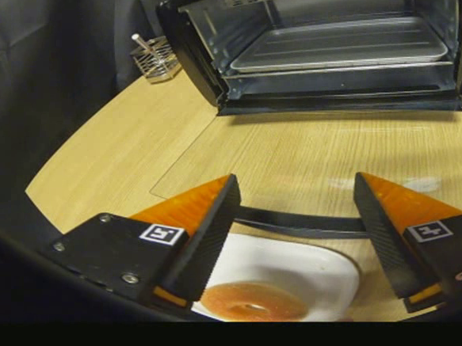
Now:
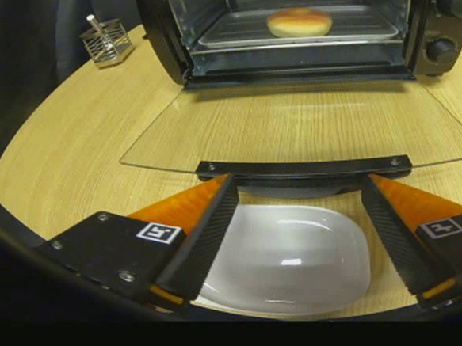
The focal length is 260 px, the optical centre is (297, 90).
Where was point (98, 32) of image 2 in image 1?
[146, 49]
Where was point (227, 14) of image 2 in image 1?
[268, 32]
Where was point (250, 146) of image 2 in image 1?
[276, 178]
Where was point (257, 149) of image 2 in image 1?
[283, 182]
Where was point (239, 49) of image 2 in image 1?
[273, 73]
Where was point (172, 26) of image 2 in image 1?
[201, 50]
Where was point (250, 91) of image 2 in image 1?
[287, 116]
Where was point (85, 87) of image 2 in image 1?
[135, 102]
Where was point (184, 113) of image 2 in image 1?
[217, 136]
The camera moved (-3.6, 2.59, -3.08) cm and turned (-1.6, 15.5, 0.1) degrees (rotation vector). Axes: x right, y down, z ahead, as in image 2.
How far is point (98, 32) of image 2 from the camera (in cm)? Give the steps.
In image 1: (146, 49)
Lens distortion: too large to triangulate
Estimated depth ≈ 43.7 cm
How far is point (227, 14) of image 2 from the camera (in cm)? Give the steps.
In image 1: (268, 32)
Lens distortion: too large to triangulate
Estimated depth ≈ 43.9 cm
